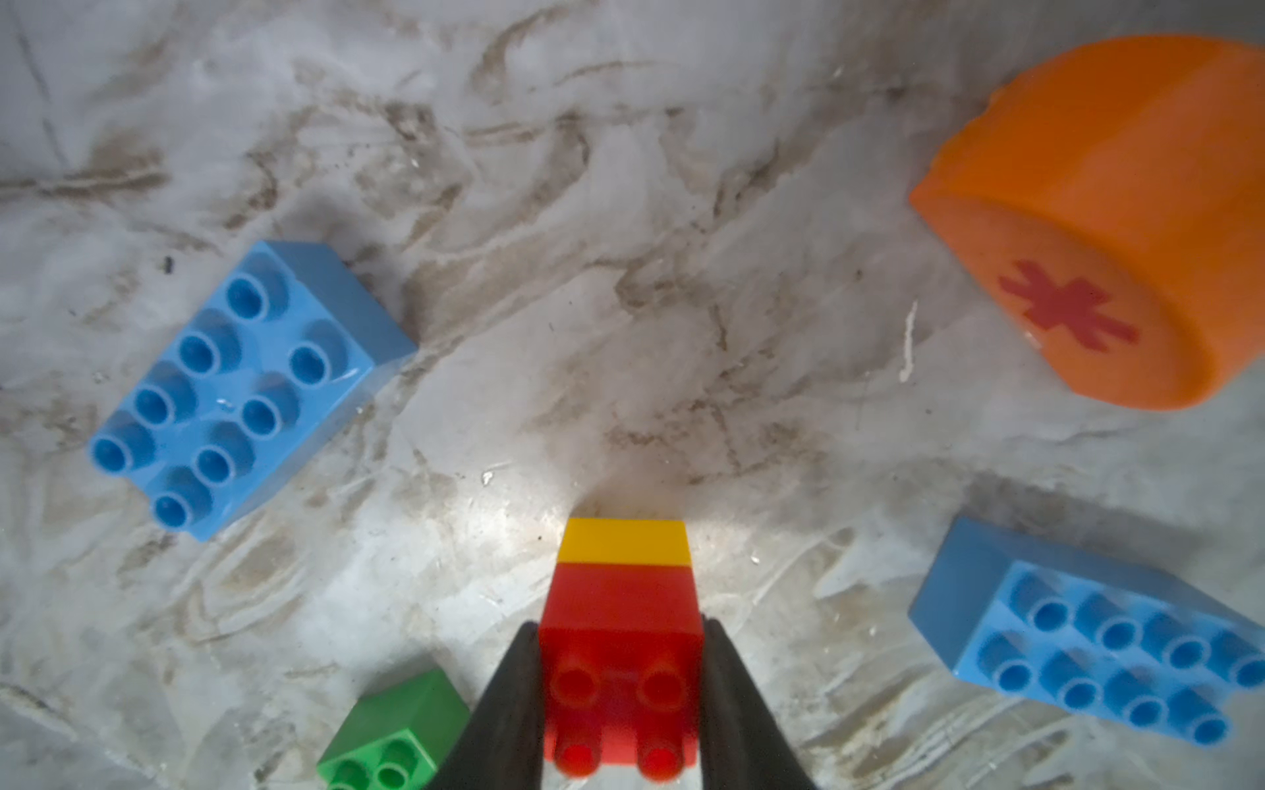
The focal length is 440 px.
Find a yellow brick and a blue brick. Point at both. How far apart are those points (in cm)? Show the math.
Yellow brick: at (599, 541), depth ≈ 11.0 cm
Blue brick: at (292, 347), depth ≈ 9.2 cm
Offset in the image plane ≈ 7.7 cm
Depth offset = 11.0 - 9.2 = 1.8 cm
Distance = √(offset in the image plane² + depth offset²) = √(7.7² + 1.8²) = 7.9 cm
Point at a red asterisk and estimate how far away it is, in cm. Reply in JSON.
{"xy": [1065, 305], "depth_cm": 8.6}
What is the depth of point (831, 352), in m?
0.11
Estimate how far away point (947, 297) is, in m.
0.10
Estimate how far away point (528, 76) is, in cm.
9.6
